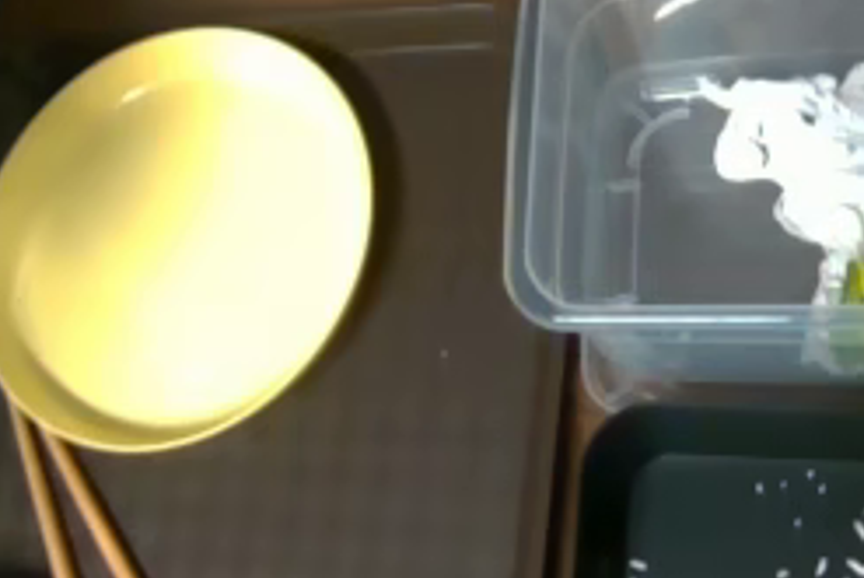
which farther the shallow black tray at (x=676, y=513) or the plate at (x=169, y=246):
the plate
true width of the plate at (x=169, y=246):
18.6 centimetres
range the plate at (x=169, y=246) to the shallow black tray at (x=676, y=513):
24.3 centimetres
